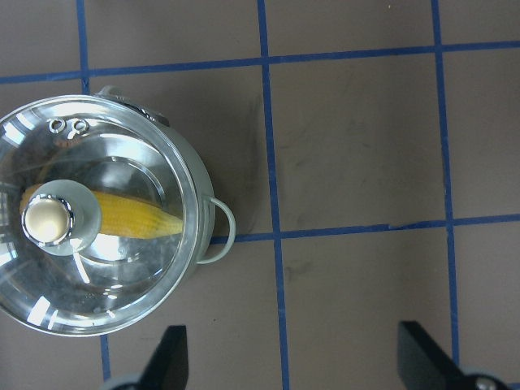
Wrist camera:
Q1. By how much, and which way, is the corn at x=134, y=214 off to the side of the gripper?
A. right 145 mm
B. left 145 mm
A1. B.

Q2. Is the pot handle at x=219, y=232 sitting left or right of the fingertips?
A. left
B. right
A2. A.

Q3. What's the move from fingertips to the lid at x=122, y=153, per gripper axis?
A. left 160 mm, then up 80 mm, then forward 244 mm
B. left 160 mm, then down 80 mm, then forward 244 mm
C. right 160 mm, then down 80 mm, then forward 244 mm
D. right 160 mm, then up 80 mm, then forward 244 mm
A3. A.

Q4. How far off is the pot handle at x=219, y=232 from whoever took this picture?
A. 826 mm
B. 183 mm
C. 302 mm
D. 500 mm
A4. D.

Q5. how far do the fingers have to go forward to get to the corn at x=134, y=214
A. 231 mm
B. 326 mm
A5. A.

